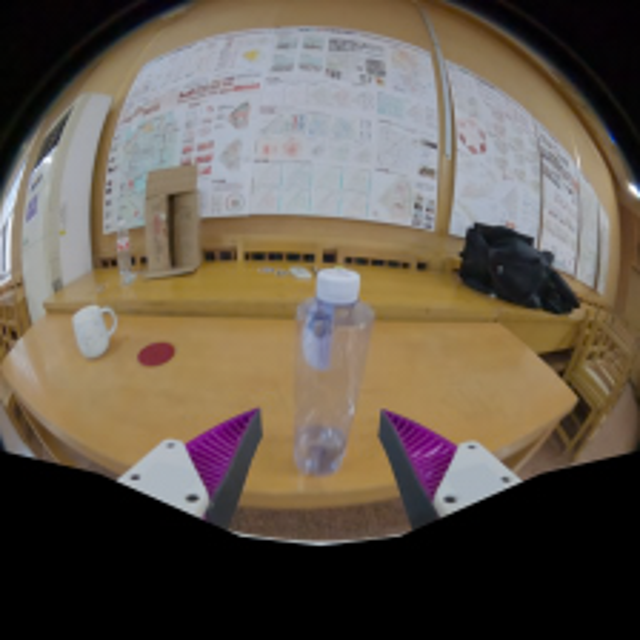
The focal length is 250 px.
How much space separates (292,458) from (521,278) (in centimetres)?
98.7

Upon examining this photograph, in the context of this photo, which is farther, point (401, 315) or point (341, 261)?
point (341, 261)

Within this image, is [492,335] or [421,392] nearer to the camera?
[421,392]

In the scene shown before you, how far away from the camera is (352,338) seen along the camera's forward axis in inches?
7.14

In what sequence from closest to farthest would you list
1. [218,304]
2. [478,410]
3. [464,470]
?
[464,470], [478,410], [218,304]

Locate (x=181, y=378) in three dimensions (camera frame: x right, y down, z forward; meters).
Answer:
(-0.245, 0.105, 0.384)

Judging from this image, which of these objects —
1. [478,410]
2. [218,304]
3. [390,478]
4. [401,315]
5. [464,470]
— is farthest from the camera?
[401,315]

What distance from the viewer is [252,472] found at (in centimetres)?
25.0

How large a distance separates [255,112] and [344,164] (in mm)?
459

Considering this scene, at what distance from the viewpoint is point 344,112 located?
78.2 centimetres

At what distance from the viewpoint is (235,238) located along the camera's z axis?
0.989 metres

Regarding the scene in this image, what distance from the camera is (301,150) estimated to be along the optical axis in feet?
2.786

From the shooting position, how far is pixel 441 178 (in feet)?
3.061

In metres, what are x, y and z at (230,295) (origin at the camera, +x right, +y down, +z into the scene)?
(-0.238, -0.062, 0.629)

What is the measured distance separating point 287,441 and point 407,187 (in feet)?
3.529

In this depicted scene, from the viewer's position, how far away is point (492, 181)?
3.109 feet

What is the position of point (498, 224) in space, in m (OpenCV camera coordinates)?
(1.004, -0.534, 1.059)

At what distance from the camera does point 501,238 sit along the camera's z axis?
2.518ft

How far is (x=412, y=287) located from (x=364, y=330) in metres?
0.709

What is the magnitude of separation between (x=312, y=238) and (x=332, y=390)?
3.012 ft

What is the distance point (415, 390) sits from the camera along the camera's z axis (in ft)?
1.348

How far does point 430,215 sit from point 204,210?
3.298 feet

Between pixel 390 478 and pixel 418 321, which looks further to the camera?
pixel 418 321
